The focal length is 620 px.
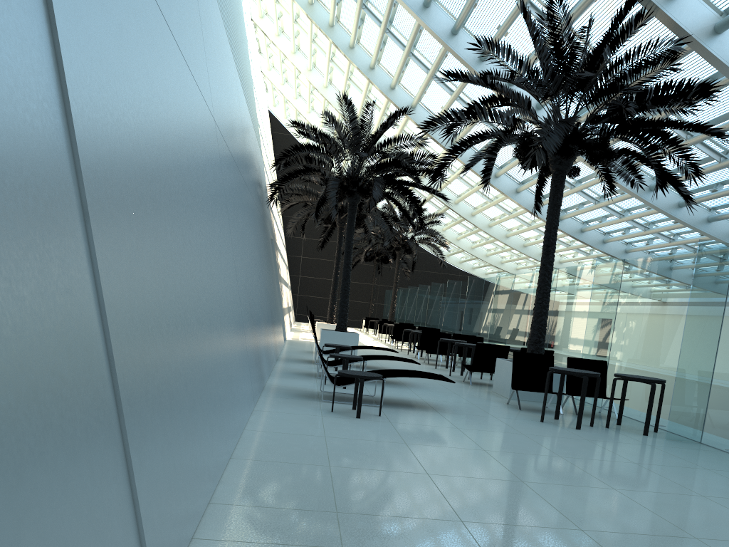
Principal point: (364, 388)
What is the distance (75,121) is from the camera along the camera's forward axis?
7.40 ft

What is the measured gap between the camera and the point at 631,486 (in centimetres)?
552

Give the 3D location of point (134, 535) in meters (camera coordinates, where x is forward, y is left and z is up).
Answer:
(2.40, 0.89, -0.56)

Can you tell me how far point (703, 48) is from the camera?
10.5 metres

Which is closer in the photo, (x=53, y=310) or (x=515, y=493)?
(x=53, y=310)

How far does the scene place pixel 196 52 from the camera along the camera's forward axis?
6056mm

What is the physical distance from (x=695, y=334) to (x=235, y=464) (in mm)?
6421

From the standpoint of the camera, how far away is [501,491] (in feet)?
16.1

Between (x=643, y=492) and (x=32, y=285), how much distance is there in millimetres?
5030

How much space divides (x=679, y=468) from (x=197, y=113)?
593 cm

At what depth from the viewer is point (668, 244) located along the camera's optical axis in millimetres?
20539

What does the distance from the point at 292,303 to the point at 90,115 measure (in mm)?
38690

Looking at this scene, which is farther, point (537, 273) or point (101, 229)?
point (537, 273)

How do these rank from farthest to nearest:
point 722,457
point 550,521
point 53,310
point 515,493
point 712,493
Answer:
point 722,457 > point 712,493 > point 515,493 > point 550,521 > point 53,310

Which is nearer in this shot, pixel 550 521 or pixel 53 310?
pixel 53 310

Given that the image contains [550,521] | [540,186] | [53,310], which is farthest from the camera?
[540,186]

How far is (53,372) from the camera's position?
1843 mm

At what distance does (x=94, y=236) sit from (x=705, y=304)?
7978 mm

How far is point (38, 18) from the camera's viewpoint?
207 centimetres

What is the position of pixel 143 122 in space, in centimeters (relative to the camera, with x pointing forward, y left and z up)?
(337, 120, 145)

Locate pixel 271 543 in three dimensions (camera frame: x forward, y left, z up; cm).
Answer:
(335, 50, -83)

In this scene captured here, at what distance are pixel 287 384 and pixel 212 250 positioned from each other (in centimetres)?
441

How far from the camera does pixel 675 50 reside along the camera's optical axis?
975 centimetres
